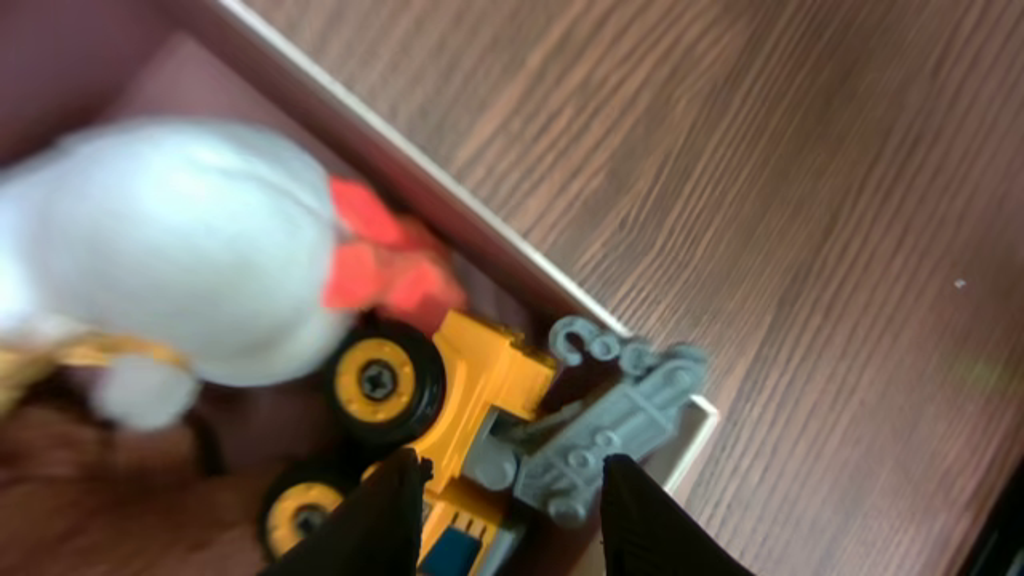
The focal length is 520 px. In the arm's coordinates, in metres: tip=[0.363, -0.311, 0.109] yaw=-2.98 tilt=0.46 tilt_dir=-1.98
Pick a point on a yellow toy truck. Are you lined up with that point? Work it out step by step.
Yellow toy truck: at (439, 397)
Spot straight below the gripper: (464, 400)
Gap right in the image ≈ -0.006 m
Gap up in the image ≈ 0.001 m
Image right, in the arm's axes = (cos(yaw), sin(yaw)) = (cos(-2.98), sin(-2.98)) = (-0.987, -0.161)
Image up, in the arm's axes = (-sin(yaw), cos(yaw)) = (0.161, -0.987)
Move = gap right · image right + gap up · image up = -0.006 · (-0.987, -0.161) + 0.001 · (0.161, -0.987) = (0.006, 0.000) m
New position = tip + move = (0.363, -0.311) + (0.006, 0.000) = (0.369, -0.311) m
Length of the move = √(0.006² + 0.000²) = 0.006 m
Lined up (within 0.02 m)? 0.006 < 0.02, so yes
